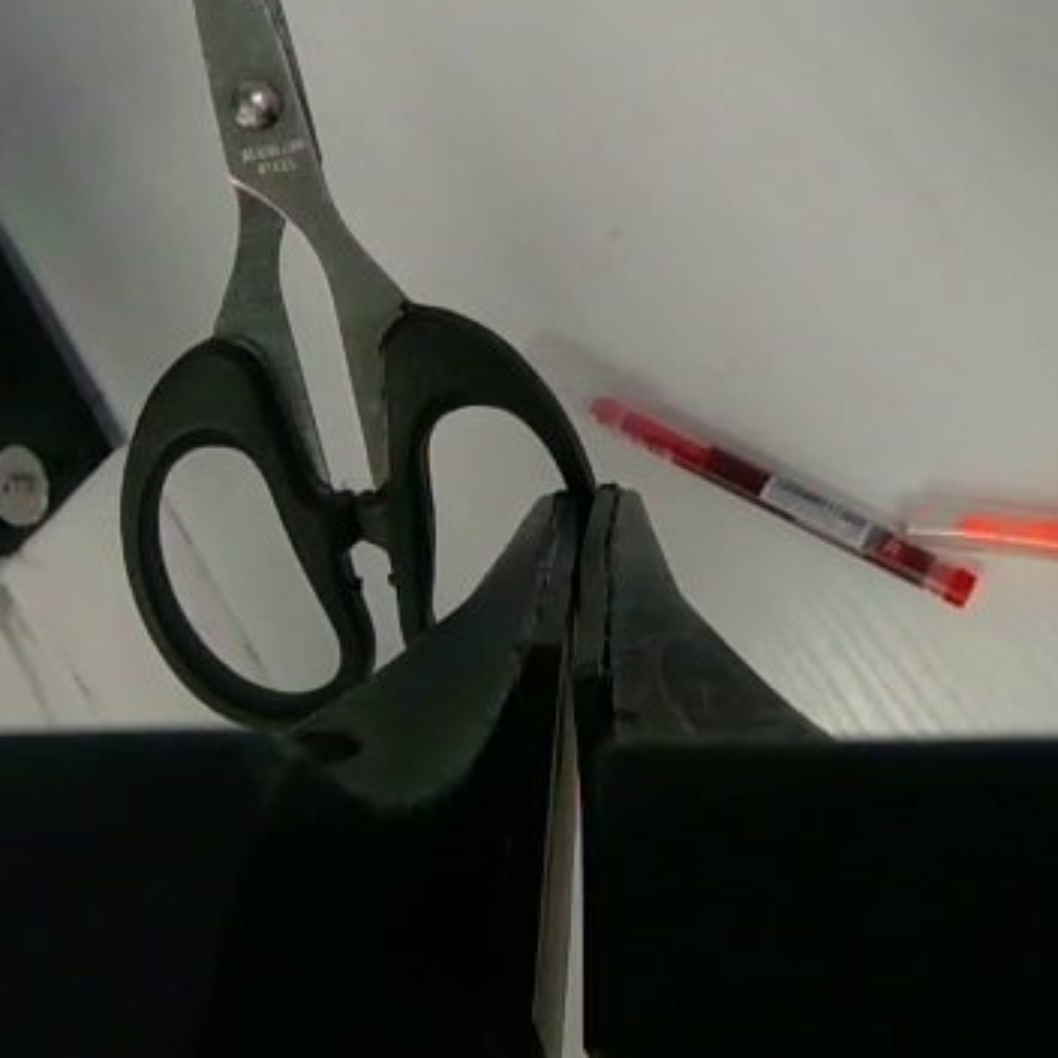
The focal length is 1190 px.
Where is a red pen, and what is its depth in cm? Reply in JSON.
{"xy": [779, 494], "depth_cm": 31.1}
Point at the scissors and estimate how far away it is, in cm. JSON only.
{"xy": [425, 365], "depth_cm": 14.0}
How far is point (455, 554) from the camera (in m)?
0.361
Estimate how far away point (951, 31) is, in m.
0.297
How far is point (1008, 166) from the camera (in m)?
0.291
